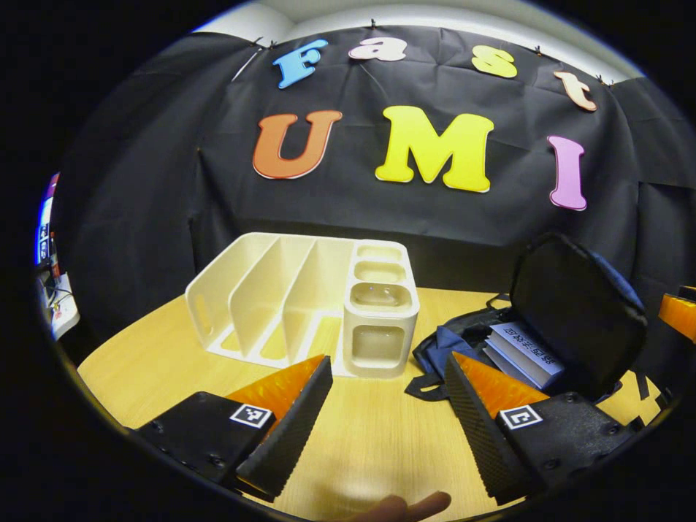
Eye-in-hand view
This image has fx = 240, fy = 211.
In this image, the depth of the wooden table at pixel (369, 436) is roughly 7.9 inches.
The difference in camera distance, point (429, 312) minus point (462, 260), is -4.2 inches.
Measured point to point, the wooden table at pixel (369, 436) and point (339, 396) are 3.2 inches apart.
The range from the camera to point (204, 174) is 28.3 inches.
